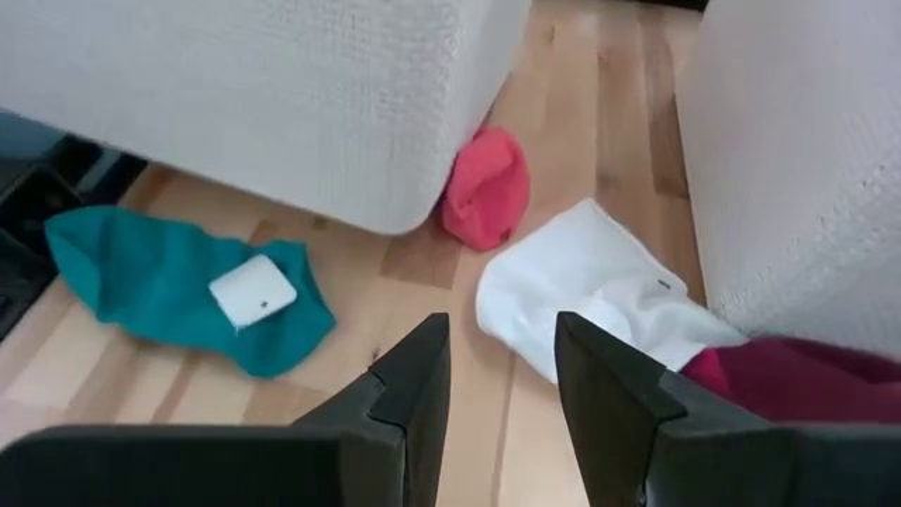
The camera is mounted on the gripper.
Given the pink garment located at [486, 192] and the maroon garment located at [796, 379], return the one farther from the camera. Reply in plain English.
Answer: Comparing the maroon garment located at [796, 379] and the pink garment located at [486, 192], the more distant object is the pink garment.
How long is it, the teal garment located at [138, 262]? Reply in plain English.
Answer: From one end to the other, the teal garment located at [138, 262] is roughly 15.3 cm.
